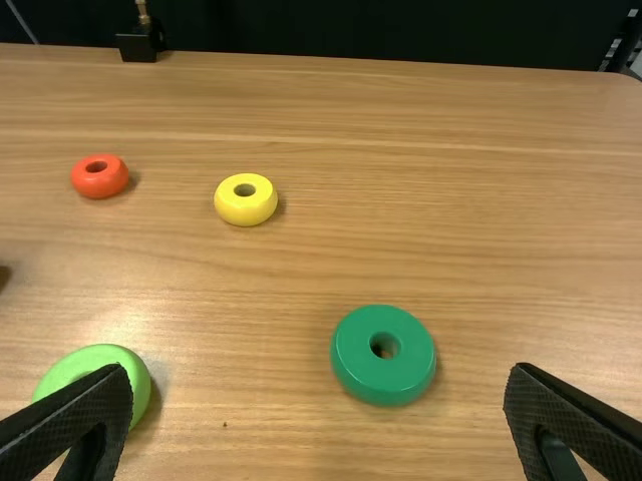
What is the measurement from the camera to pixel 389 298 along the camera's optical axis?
10.14 inches

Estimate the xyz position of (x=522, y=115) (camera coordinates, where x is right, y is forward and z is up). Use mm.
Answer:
(241, 449, 148)

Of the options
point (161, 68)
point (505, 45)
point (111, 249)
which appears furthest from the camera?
point (505, 45)

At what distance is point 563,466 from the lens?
0.078m

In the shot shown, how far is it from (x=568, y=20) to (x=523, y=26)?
0.069 meters

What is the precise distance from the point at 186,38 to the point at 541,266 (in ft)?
1.778

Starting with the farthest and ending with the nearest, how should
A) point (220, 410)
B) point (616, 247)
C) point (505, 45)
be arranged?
point (505, 45)
point (616, 247)
point (220, 410)

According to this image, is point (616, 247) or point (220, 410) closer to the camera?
point (220, 410)

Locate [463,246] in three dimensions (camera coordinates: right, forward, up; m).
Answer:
(0.113, 0.295, -0.003)

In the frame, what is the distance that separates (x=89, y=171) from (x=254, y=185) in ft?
0.460

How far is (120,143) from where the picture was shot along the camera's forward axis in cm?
37.7

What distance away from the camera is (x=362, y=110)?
0.442 m

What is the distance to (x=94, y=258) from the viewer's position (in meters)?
0.272

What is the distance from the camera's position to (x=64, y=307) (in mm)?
243

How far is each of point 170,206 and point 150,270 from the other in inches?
2.66

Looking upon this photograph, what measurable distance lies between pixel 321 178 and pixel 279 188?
4.0cm

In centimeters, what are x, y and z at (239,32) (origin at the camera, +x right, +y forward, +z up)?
(-10.8, 55.6, 30.2)

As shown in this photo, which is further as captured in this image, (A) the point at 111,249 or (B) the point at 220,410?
(A) the point at 111,249

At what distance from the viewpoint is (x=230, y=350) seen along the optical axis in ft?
0.743

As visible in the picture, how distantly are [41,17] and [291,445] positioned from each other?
2.131 ft

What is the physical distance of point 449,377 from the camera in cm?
21.9

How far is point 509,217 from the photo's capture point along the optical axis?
31.9 cm

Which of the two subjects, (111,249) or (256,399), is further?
(111,249)
